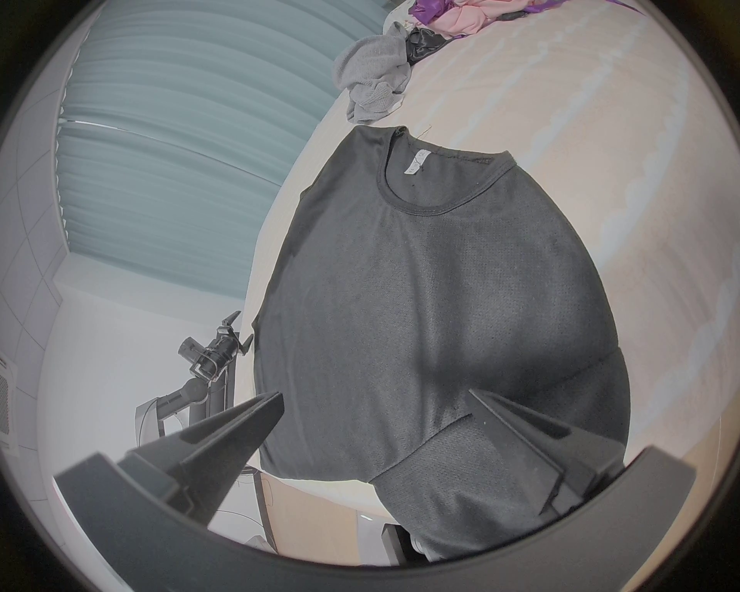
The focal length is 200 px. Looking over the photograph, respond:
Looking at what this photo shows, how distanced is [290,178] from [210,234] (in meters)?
1.258

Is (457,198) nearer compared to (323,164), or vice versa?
(457,198)

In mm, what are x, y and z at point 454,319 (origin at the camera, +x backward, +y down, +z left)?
(-120, 15, -54)

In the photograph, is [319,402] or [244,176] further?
[244,176]

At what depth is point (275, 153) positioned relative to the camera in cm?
120.0

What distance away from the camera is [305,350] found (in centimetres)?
26.9

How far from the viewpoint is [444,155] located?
155mm

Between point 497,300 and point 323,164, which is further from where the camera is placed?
point 323,164

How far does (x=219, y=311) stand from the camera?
2.139m

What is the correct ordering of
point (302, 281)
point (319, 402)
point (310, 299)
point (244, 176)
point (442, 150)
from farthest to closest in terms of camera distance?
1. point (244, 176)
2. point (302, 281)
3. point (310, 299)
4. point (319, 402)
5. point (442, 150)

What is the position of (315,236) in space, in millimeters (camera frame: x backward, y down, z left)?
(-331, -102, 93)

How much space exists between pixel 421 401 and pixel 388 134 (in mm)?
293

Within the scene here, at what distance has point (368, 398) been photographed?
160 mm

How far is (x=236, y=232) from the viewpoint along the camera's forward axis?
1630mm

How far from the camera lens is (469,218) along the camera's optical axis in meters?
0.127

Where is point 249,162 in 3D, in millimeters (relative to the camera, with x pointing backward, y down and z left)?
(-1191, -1001, 905)

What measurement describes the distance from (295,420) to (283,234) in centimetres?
51.1

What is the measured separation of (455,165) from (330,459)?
31.1 cm

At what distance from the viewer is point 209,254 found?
1.723 metres

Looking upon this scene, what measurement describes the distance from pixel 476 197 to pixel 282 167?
1664 millimetres

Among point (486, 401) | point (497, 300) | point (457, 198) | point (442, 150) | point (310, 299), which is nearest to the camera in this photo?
point (486, 401)

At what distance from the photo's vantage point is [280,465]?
267 mm

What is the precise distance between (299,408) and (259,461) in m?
0.349
